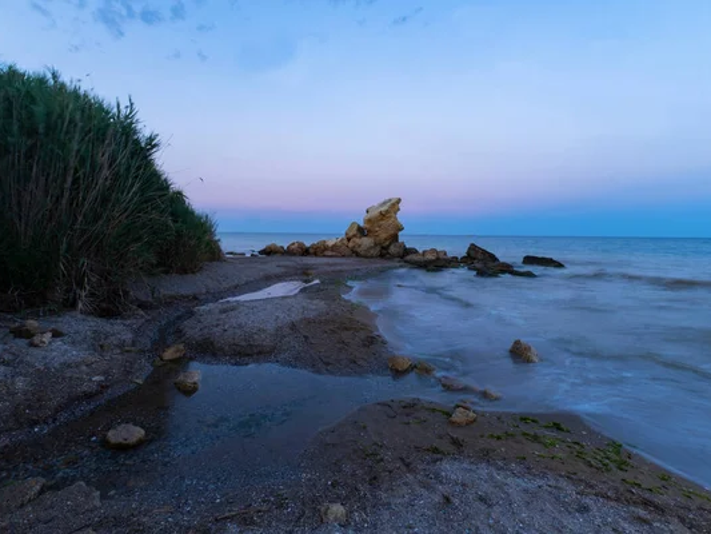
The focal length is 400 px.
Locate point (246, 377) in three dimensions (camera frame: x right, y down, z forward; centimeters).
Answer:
(-140, 141, 504)

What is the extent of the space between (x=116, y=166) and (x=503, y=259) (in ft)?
110

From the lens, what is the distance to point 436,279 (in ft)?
60.2

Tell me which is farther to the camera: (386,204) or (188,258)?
(386,204)

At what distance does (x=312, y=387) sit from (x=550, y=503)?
9.28 ft

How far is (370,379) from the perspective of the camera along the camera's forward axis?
16.8 ft

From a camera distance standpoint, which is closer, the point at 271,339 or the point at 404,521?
the point at 404,521

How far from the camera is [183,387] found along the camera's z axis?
4.50 meters

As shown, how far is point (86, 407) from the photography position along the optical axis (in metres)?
3.93

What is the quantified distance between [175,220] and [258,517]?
10.0 meters

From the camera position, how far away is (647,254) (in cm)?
4654

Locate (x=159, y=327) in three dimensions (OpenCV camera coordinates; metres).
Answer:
(-3.44, 1.07, 6.90)

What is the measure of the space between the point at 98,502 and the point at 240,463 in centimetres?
95

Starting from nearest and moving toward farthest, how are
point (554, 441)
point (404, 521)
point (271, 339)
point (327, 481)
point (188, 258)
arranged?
point (404, 521) → point (327, 481) → point (554, 441) → point (271, 339) → point (188, 258)

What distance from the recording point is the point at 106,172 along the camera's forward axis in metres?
6.35

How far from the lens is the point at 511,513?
2.49m

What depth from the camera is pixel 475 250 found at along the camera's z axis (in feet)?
92.8

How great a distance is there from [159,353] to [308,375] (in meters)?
2.23

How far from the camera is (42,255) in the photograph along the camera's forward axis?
5536 millimetres

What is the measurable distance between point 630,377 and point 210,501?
5.97 metres

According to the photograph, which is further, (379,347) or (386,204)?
(386,204)

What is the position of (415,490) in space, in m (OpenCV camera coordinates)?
(0.41, 1.52, 2.70)

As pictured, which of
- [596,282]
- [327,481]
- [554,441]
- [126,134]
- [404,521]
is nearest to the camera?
[404,521]
